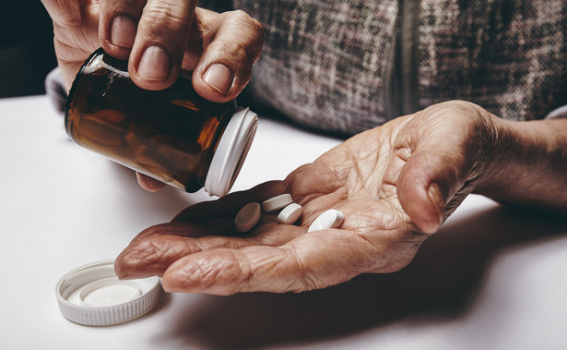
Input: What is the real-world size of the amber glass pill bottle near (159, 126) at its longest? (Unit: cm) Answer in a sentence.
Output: I'd guess 7.3 centimetres.
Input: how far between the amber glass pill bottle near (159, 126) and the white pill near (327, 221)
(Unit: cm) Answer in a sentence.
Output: It comes to 7.8 centimetres.
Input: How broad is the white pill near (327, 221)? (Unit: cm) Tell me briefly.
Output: Roughly 0.7 centimetres.
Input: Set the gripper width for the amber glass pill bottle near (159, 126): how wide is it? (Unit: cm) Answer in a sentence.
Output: It's about 4.1 centimetres across.
